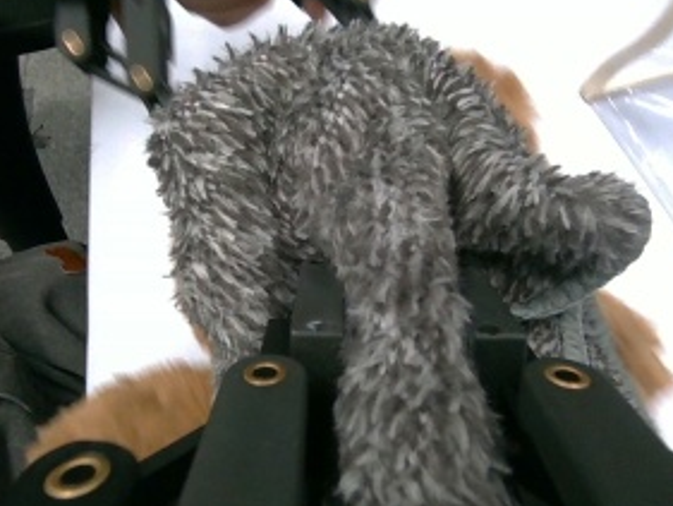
How far away does the point at (101, 135) sit from the point where this was shot (centimeters)? No need to be exact. Answer: around 32 centimeters
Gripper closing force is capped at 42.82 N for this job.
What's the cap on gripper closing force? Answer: The gripper closing force is capped at 42.82 N.
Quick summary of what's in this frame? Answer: A fuzzy grey plush item is held between black gripper parts over a white surface, with orange-brown fur beneath it and a clear bag off to the right.
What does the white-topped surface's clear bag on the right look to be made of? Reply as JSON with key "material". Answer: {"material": "clear plastic"}
Which one's further back, the point at (202, 27) or the spot at (362, 181)? Answer: the point at (202, 27)
